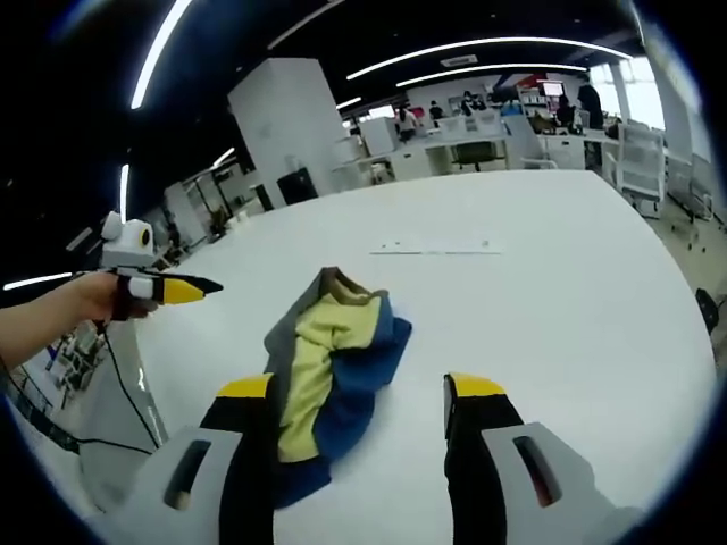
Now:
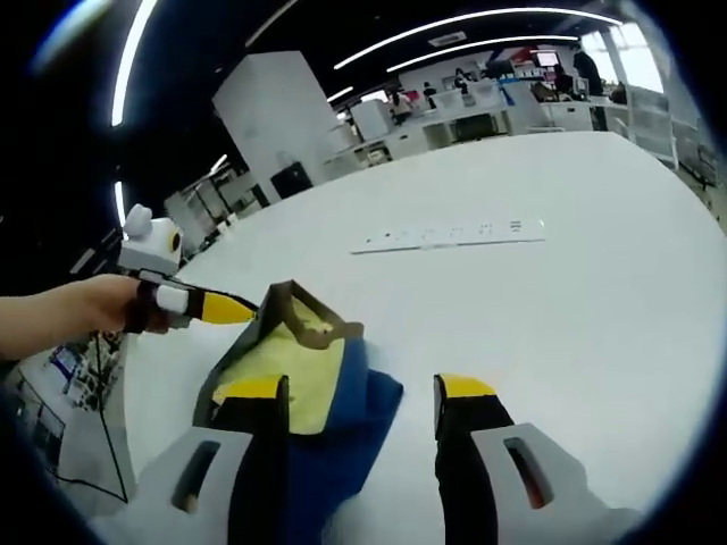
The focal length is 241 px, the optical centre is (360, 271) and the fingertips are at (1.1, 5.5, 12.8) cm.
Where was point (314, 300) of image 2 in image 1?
[349, 281]
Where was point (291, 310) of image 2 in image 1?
[335, 285]
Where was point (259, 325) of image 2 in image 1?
[316, 292]
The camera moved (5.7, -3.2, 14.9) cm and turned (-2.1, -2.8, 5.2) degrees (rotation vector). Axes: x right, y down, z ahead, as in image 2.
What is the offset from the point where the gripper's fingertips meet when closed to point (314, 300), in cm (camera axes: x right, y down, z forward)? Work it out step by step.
Same point in image 1: (349, 281)
Lens distortion: small
Corrected for the turn = (349, 281) rotated by (2.1, 2.8, -5.2) degrees = (361, 273)
Parallax in x = 361 - 314 = 47 px
Pixels from centre = 361 - 360 = 1 px
Depth = (focal length × move right - pixels from centre × move ahead) / parallax = (241 × 5.7 - 1 × 14.9) / 47 = (1373.7 - 14.9) / 47 = 1358.8 / 47 = 28.9 cm
Right of the camera = (x - centre x) × depth / focal length = (314 - 360) × 28.9 / 241 = -5.5 cm
Down from the camera = (y - centre y) × depth / focal length = (300 - 271) × 28.9 / 241 = 3.5 cm
From the fingertips = (right, down, depth) - fingertips = (-5.5, 3.5, 28.9) - (1.1, 5.5, 12.8) = (-6.6, -2.0, 16.1) cm
Between the fingers? no
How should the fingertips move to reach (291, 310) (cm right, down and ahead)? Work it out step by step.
Same point in image 1: (335, 285)
Lens distortion: small
Corrected for the turn = (335, 285) rotated by (2.1, 2.8, -5.2) degrees = (348, 278)
Parallax in x = 348 - 291 = 57 px
Pixels from centre = 348 - 360 = -12 px
Depth = (focal length × move right - pixels from centre × move ahead) / parallax = (241 × 5.7 - (-12) × 14.9) / 57 = (1373.7 - (-178.8)) / 57 = 1552.5 / 57 = 27.2 cm
Right of the camera ≈ -8.1 cm
Down from the camera ≈ 4.5 cm
From the fingertips = (right, down, depth) - fingertips = (-8.1, 4.5, 27.2) - (1.1, 5.5, 12.8) = (-9.2, -1.0, 14.4) cm
Between the fingers? no
